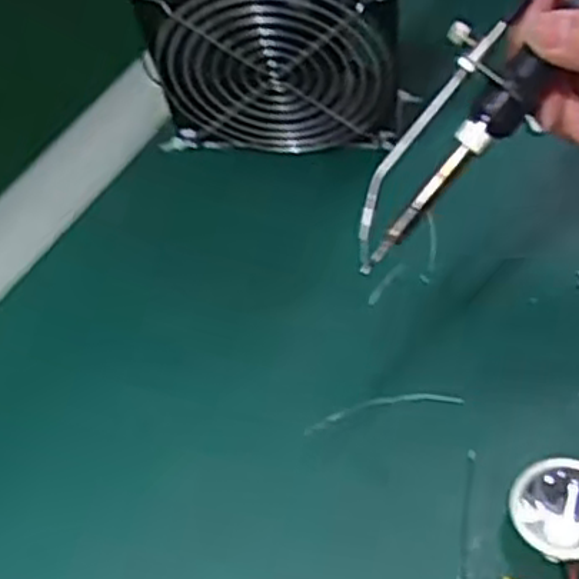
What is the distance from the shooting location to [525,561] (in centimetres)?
37.5

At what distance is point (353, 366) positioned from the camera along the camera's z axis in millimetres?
434

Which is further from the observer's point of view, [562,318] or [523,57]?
[562,318]

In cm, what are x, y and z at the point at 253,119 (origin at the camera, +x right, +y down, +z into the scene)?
(-1.8, -8.9, 48.0)

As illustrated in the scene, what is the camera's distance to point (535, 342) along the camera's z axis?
428 mm

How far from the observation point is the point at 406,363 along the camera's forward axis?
43.0cm

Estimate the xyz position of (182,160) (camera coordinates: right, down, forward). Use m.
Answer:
(-0.058, -0.070, 0.507)

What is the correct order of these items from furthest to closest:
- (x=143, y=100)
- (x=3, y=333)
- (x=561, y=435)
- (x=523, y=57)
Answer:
1. (x=143, y=100)
2. (x=3, y=333)
3. (x=561, y=435)
4. (x=523, y=57)

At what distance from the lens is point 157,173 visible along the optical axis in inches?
19.37

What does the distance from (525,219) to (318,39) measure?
0.451ft

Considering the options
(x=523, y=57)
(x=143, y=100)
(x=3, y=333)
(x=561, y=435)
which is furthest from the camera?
(x=143, y=100)

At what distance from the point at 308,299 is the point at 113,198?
117 millimetres

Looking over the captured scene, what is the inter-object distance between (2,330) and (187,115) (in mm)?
145

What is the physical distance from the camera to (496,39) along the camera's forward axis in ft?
1.079

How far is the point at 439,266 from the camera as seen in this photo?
0.451 m

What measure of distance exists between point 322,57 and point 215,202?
0.305 ft

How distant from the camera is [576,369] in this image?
16.42 inches

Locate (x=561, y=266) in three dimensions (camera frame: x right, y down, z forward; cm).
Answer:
(13.7, -1.2, 44.7)

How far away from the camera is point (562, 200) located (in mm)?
457

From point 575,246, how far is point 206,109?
0.203 metres

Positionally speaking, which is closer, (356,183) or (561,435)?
(561,435)

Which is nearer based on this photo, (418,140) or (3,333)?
(418,140)

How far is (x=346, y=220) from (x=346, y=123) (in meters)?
0.053
